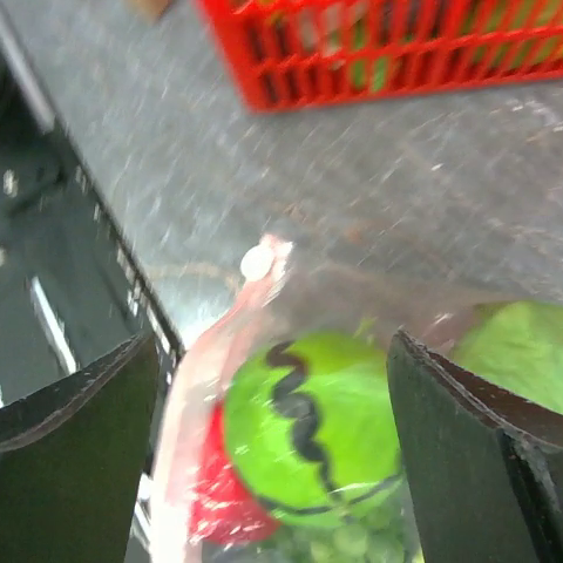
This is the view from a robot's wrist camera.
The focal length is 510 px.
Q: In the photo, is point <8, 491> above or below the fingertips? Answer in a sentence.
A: In the photo, point <8, 491> is below the fingertips.
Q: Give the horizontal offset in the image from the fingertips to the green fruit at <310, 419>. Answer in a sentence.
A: I need to move sideways to line up with the green fruit at <310, 419>, and the move is 0.013m to the right.
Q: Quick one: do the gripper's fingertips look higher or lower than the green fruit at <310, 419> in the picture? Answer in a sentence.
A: The gripper's fingertips are higher in the picture.
